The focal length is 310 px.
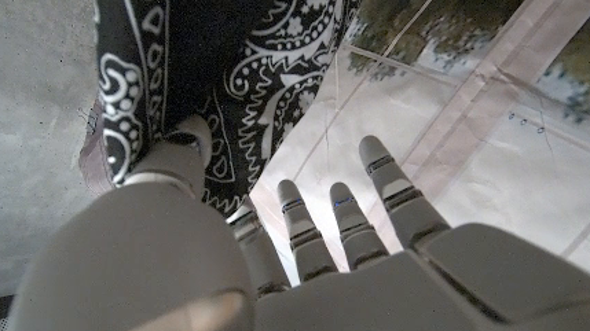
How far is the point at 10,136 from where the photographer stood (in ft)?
2.469

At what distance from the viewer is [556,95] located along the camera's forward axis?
0.722ft

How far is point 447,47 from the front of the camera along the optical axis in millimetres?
272

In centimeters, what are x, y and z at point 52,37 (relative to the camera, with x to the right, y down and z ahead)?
(-56.6, -27.1, 72.3)

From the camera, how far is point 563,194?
201mm

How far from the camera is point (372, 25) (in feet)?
1.086

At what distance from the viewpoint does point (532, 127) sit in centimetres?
21.9

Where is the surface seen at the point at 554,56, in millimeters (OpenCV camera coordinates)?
(179, -68, 229)

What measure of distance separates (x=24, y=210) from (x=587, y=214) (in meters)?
1.186

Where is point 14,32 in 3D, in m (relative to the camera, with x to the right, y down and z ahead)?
(-0.609, -0.263, 0.669)

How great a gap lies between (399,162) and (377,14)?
0.520 feet

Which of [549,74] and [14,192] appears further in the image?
[14,192]

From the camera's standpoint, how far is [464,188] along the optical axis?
0.746 feet

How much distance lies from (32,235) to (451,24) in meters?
1.188

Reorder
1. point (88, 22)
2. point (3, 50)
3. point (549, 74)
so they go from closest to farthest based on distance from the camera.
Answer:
point (549, 74)
point (3, 50)
point (88, 22)

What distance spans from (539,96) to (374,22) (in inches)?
6.47

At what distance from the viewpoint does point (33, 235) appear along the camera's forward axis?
2.993 ft

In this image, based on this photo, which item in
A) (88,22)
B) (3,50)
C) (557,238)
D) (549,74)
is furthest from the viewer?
(88,22)

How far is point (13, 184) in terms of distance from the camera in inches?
31.69

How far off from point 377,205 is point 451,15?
16.4 centimetres

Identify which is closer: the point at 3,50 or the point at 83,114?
the point at 3,50
